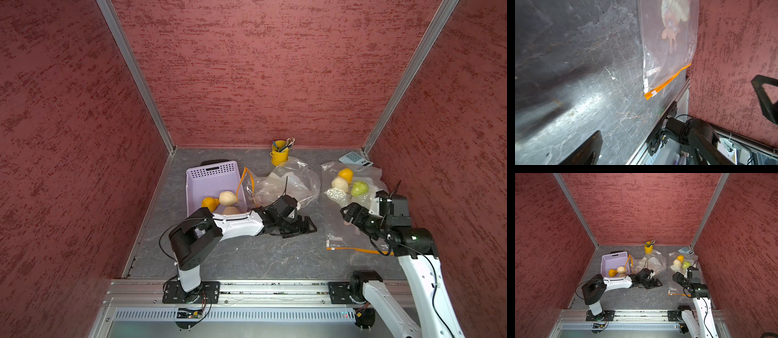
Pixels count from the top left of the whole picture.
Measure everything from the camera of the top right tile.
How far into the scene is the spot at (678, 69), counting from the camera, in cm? I'd estimate 34.8 cm.
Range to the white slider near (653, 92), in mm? That's 232 mm.
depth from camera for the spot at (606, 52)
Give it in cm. 13.7 cm.
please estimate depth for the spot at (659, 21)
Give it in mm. It's roughly 227 mm from the lens.
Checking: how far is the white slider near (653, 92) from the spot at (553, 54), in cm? It comes to 18.6 cm.
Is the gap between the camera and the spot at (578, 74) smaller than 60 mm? no
